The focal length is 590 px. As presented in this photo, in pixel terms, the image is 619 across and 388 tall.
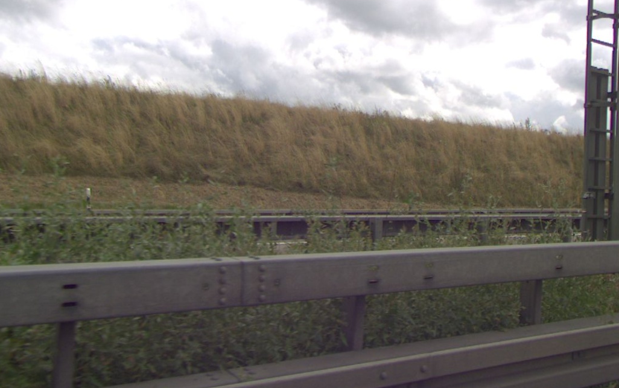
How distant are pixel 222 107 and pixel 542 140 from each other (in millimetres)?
24453

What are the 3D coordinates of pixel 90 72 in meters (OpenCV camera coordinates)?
(-10.32, -5.49, 27.69)

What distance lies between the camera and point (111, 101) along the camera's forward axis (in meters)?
26.0

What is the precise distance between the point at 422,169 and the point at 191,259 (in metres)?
29.7

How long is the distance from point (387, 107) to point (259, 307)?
114ft

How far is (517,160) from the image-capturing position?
37698 millimetres

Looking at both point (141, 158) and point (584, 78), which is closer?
point (584, 78)

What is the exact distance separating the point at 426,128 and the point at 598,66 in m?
31.2

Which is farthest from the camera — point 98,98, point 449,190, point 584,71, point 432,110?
point 432,110

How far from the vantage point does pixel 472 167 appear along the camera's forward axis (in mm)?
34611

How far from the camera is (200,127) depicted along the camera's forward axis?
27.3 metres

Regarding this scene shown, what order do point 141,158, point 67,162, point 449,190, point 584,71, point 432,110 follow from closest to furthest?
point 584,71 → point 67,162 → point 141,158 → point 449,190 → point 432,110

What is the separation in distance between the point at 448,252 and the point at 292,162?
71.7 feet

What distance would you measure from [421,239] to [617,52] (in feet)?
9.26

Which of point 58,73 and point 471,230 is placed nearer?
point 471,230

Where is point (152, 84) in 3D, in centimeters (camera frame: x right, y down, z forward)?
(-760, -503, 2846)

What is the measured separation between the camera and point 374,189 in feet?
92.3

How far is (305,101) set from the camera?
35279 mm

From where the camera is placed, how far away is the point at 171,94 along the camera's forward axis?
28.3m

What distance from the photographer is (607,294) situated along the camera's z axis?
405cm

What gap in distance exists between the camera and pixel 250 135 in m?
27.6

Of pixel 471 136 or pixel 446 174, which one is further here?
pixel 471 136

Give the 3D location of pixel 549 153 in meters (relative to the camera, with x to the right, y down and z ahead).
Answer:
(16.31, -2.68, 40.67)
